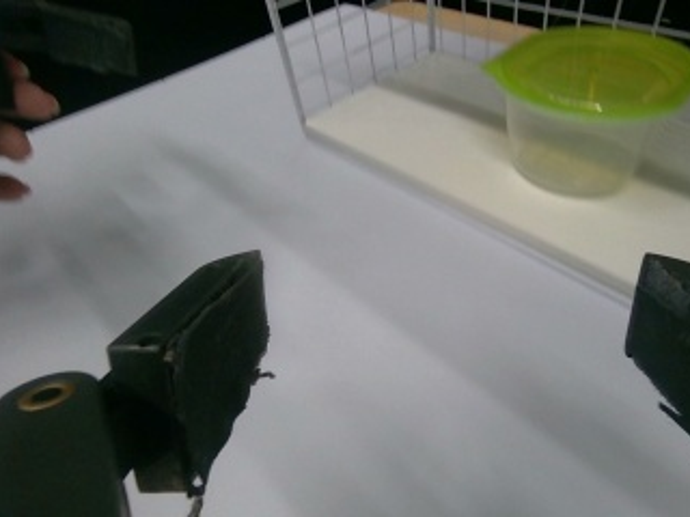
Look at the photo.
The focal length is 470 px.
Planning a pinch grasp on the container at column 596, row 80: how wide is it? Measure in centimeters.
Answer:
9.0
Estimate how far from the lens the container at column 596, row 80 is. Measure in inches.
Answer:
9.9
